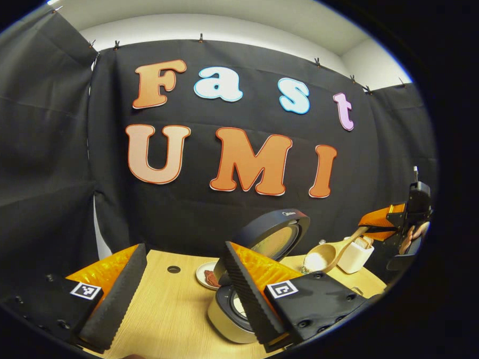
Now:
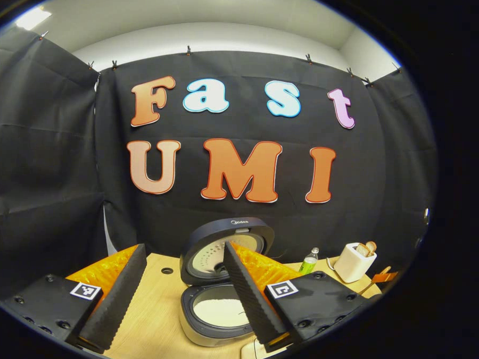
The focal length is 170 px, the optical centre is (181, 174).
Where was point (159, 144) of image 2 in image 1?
[166, 129]
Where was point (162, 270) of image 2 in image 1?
[167, 268]
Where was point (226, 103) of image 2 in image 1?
[240, 93]
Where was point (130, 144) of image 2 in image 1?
[129, 128]
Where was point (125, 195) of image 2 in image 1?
[118, 185]
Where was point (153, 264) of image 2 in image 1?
[155, 262]
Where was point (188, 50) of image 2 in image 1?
[201, 37]
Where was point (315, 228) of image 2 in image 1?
[315, 222]
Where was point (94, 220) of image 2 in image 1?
[84, 213]
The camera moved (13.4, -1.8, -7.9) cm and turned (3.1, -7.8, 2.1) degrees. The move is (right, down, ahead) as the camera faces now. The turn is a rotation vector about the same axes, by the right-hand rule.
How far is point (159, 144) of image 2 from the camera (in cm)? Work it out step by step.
In image 1: (166, 129)
Lens distortion: too large to triangulate
Depth by eye: about 85.4 cm
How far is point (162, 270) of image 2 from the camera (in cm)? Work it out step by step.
In image 1: (167, 268)
Lens distortion: too large to triangulate
Depth by eye: about 68.9 cm
